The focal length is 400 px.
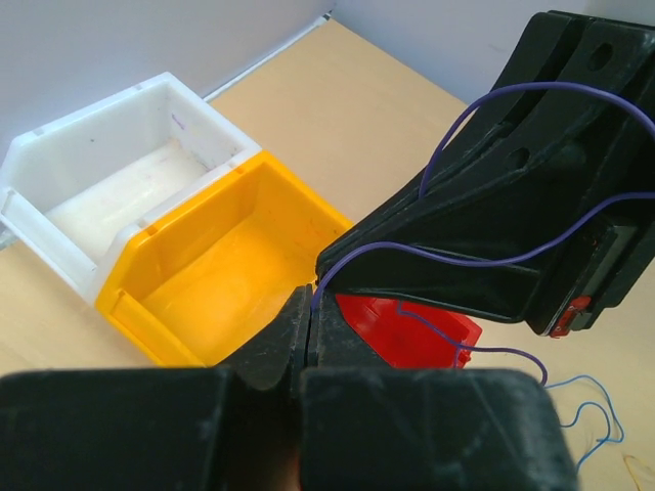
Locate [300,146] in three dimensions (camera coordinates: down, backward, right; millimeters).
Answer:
(-123, -471, -35)

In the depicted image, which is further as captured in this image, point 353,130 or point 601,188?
point 353,130

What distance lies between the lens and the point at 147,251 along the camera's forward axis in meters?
0.282

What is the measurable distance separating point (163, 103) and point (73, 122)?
84 millimetres

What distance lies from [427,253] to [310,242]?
0.789ft

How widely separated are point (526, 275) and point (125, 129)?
0.340 metres

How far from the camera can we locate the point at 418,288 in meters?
0.154

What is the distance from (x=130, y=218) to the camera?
36.2 cm

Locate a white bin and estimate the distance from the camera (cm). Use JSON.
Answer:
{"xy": [114, 174], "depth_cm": 36.4}

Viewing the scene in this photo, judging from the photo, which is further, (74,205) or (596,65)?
(74,205)

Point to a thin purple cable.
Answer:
(481, 263)

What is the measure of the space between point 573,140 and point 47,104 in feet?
1.107

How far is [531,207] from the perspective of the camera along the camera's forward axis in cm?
13.5

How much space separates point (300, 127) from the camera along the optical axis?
1.598ft

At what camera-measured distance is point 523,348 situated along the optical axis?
0.418 meters

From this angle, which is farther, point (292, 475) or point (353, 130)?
point (353, 130)

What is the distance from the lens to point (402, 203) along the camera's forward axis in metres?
0.144

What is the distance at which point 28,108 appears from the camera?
0.281m

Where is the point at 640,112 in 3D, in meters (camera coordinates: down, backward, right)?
(-0.037, -0.106, 0.083)
